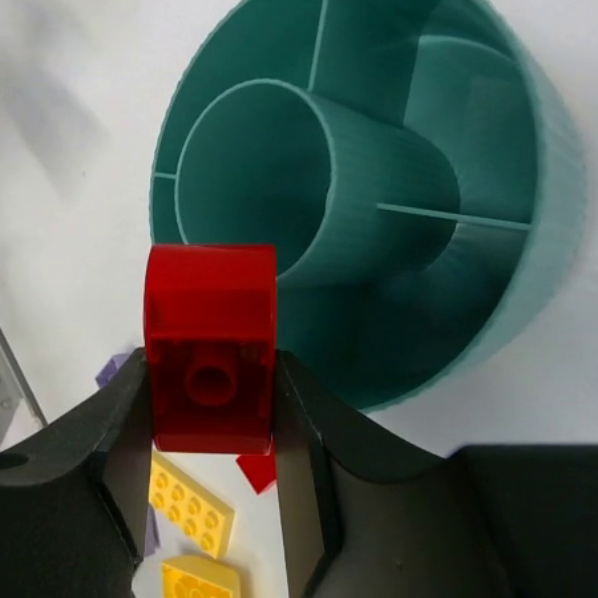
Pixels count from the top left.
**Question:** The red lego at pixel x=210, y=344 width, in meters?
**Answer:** 0.032 meters

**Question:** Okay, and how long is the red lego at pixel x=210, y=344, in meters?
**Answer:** 0.054 meters

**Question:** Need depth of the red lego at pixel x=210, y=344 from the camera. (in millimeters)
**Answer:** 131 millimeters

